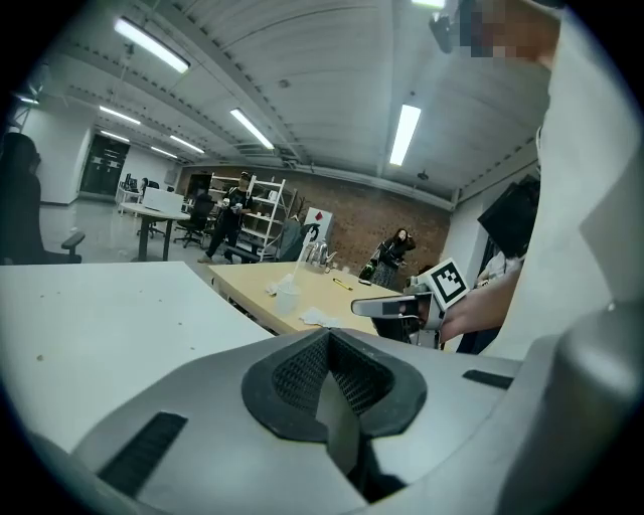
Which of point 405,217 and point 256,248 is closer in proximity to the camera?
point 256,248

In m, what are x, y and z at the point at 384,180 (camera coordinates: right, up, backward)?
(1.296, 1.635, -2.998)

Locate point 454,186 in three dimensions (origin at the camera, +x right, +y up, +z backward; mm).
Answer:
(2752, 1473, -2507)

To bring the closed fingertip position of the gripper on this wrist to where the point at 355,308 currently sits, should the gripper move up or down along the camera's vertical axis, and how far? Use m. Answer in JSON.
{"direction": "down", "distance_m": 0.035}

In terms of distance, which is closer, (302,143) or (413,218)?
(302,143)

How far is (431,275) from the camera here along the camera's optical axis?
0.207 m

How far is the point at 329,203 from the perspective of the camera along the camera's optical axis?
11.954 ft

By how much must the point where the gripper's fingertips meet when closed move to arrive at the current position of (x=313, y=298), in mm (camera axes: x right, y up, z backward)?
(-55, -117, -478)

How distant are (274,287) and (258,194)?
405.7cm

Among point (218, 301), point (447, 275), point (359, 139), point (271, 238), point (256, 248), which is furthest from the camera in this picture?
point (271, 238)

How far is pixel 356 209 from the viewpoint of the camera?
3.494 m

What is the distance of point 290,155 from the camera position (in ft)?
11.289

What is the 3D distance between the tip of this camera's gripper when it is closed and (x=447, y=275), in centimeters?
20.8

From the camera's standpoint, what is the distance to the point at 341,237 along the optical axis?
11.691 feet

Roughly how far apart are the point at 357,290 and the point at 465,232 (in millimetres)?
2873

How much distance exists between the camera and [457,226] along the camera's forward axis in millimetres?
2604

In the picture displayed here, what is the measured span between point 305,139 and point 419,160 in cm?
231.8

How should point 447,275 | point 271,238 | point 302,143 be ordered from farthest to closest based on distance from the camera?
point 271,238 → point 302,143 → point 447,275

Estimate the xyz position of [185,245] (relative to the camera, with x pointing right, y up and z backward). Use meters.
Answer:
(-2.784, 0.190, -2.408)

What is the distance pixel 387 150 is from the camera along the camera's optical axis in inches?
91.23

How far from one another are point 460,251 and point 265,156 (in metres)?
4.936

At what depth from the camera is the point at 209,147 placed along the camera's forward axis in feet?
11.504

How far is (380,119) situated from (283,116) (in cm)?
171.3

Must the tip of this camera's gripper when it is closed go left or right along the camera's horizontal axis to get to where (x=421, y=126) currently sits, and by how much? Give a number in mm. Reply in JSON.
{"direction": "right", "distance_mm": 1342}

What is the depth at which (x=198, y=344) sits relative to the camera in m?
0.199

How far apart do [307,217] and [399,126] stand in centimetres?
230.8

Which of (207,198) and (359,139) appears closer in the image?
(359,139)
